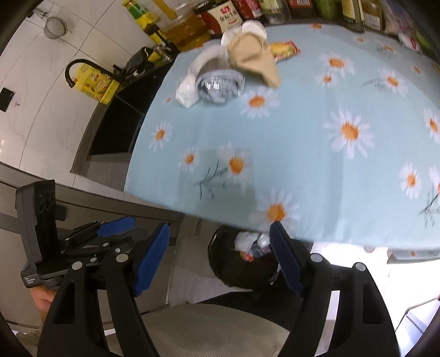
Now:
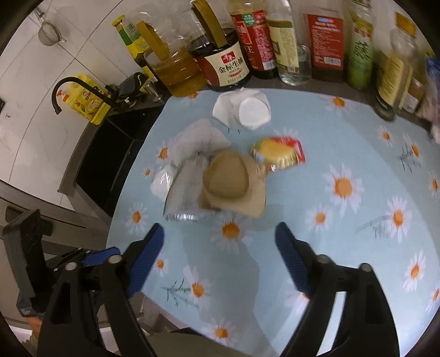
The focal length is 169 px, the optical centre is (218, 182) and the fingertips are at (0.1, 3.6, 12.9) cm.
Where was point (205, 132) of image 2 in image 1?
[219, 50]
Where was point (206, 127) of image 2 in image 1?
[219, 48]
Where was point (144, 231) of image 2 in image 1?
[169, 140]
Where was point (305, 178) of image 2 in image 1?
[305, 61]
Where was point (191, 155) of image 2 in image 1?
[211, 61]
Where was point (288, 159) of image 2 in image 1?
[288, 50]
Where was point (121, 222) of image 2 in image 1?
[143, 147]
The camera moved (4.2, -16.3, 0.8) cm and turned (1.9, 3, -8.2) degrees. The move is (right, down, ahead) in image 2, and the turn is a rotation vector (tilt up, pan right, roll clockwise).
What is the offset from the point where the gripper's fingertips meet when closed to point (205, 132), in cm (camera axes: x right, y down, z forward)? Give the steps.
In image 1: (219, 50)
Lens distortion: too large to triangulate
Estimated depth ~ 23.7 cm
Right of the camera ~ -1.8 cm
Down from the camera ~ -7.2 cm
Offset = (right, down, depth) - fingertips = (-1.8, -7.2, 23.7) - (0.1, 3.6, 12.9) = (-1.9, -10.8, 10.8) cm
Between the fingers? no
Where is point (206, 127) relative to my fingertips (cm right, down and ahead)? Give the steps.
In image 1: (219, 48)
Lens distortion: too large to triangulate
Estimated depth ~ 24.1 cm
Right of the camera ~ -1.8 cm
Down from the camera ~ -8.1 cm
Offset = (right, down, depth) - fingertips = (-1.8, -8.1, 24.1) - (0.1, 3.6, 12.9) = (-1.9, -11.7, 11.2) cm
Between the fingers? no
